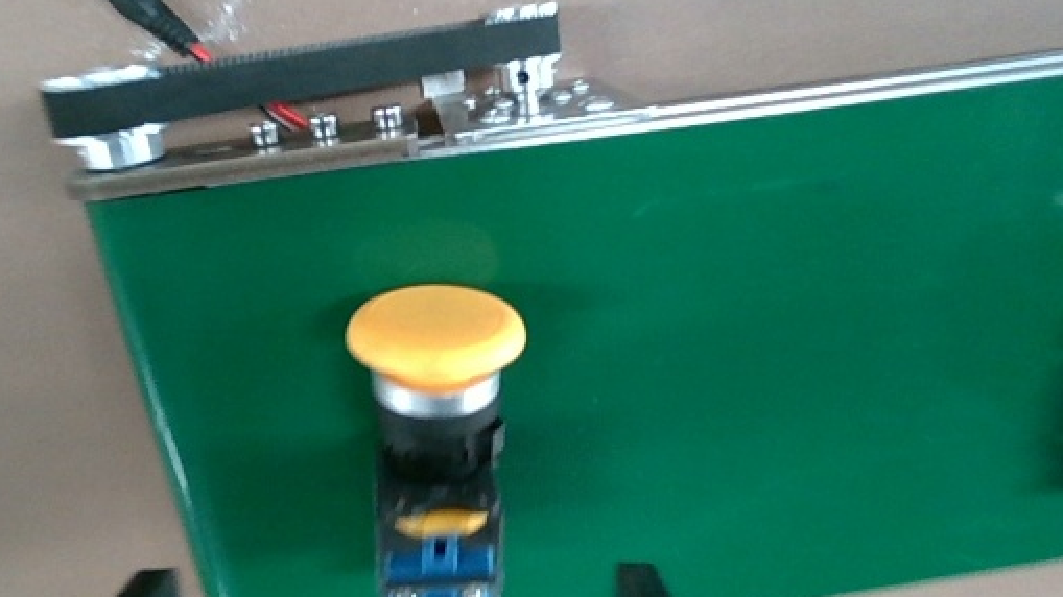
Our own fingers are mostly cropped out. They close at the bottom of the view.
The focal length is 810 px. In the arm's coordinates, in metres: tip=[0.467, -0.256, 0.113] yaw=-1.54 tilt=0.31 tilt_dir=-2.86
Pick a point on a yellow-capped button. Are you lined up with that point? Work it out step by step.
Yellow-capped button: pixel (437, 443)
Spot straight below the gripper: (397, 507)
Error right in the picture: about 0.010 m
Error up in the picture: about 0.016 m
Picture right, in the arm's axes = (cos(yaw), sin(yaw)) = (cos(-1.54), sin(-1.54)) = (0.031, -1.000)
Picture up, in the arm's axes = (-sin(yaw), cos(yaw)) = (1.000, 0.031)
Move = error right * picture right + error up * picture up = 0.010 * (0.031, -1.000) + 0.016 * (1.000, 0.031) = (0.016, -0.010) m
New position = tip + move = (0.467, -0.256) + (0.016, -0.010) = (0.483, -0.266) m
Length of the move = sqrt(0.016^2 + (-0.010)^2) = 0.019 m
Lined up (within 0.02 m)? 0.019 < 0.02, so yes
